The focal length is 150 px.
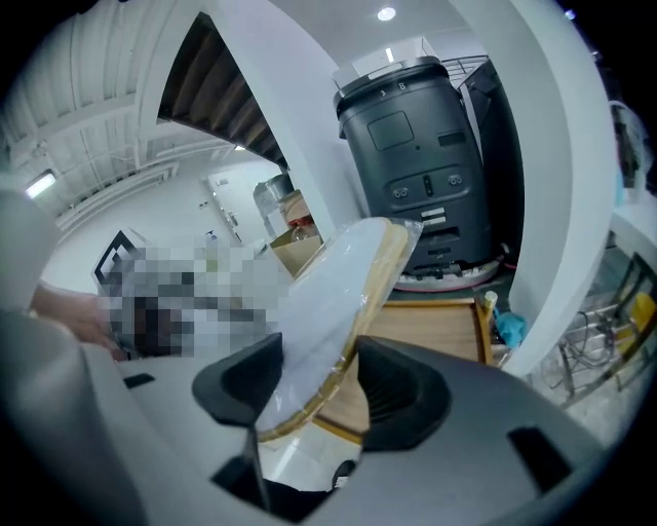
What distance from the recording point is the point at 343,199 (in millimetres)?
776

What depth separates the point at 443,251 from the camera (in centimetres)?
59.2

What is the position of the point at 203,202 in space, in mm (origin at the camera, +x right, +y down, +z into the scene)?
(-2062, -1026, 2211)

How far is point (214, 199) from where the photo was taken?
2.350 meters

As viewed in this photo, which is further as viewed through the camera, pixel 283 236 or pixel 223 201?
pixel 223 201

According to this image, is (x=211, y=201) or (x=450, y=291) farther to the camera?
(x=211, y=201)

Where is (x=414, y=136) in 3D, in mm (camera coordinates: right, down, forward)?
(333, -459, 425)

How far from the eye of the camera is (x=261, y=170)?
308.4 centimetres

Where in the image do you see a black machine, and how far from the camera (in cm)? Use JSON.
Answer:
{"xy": [421, 154], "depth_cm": 45.0}

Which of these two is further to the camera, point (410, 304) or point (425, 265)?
point (425, 265)

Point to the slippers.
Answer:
[339, 282]

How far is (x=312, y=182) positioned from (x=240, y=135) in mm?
1927

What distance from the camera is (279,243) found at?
1.172 meters

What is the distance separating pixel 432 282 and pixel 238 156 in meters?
3.867

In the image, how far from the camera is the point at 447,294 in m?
0.622

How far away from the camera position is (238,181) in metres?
2.711

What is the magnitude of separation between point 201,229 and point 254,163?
74.53 inches

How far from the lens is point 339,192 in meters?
0.750

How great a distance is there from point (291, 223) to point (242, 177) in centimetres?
251.9
